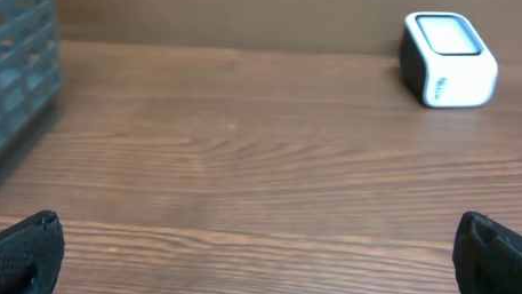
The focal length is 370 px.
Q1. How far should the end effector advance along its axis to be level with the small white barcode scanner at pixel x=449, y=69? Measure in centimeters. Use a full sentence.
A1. For the fingertips to be even with the small white barcode scanner at pixel x=449, y=69, the arm must advance 35.0 cm.

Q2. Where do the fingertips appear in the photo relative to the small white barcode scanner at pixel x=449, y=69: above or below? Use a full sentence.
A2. In the photo, the fingertips are below the small white barcode scanner at pixel x=449, y=69.

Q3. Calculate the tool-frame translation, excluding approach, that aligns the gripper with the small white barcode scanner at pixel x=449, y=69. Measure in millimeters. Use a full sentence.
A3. To center the small white barcode scanner at pixel x=449, y=69 on the tool axis, the gripper moves 237 mm to the right and 91 mm down.

